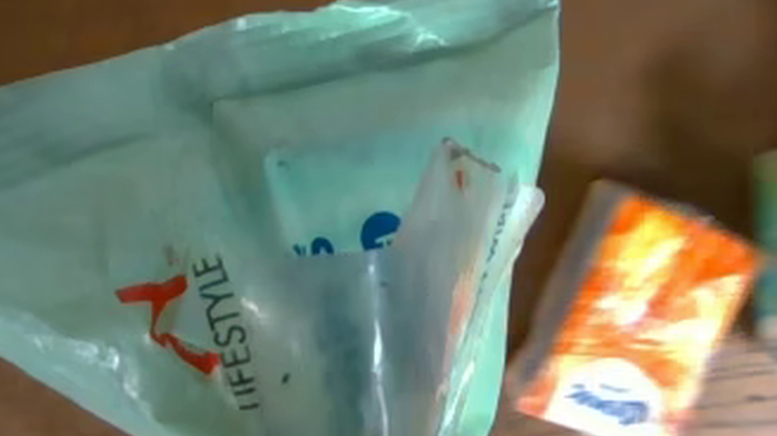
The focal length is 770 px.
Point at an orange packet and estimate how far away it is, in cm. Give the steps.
Pixel: (655, 273)
Edges: (581, 430), (680, 215)
Size in pixels = sqrt((680 - 581)**2 + (430 - 215)**2) = 237 px
Real size ~ 7.6 cm
Distance from the camera = focal length * real size / size in pixels = 770 * 7.6 / 237 = 24.7 cm
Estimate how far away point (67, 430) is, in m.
0.267
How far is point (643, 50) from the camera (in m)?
0.251
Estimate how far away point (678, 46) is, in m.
0.251
